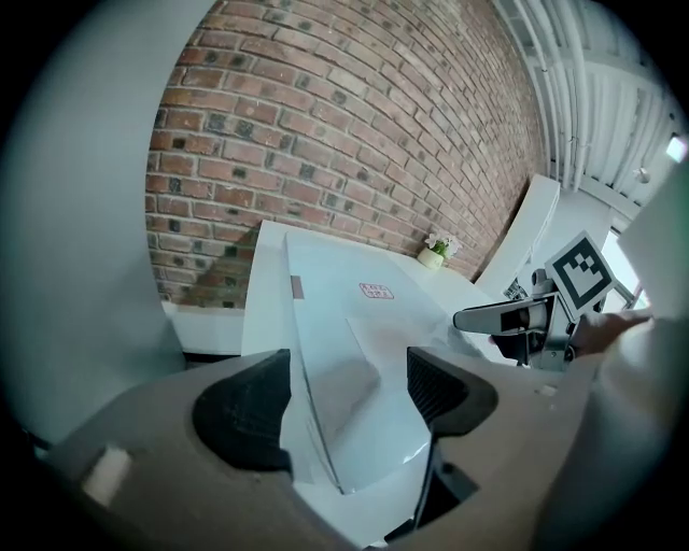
the spot at pixel 208,244 distance from viewpoint: 16 inches
camera depth of the spot at pixel 285,209: 18 inches
3D distance between the spot at pixel 331,154 and the spot at pixel 463,254: 44 inches
camera-nearest of the spot at pixel 327,293 and the spot at pixel 266,128: the spot at pixel 327,293
depth to the spot at pixel 331,154: 16 inches
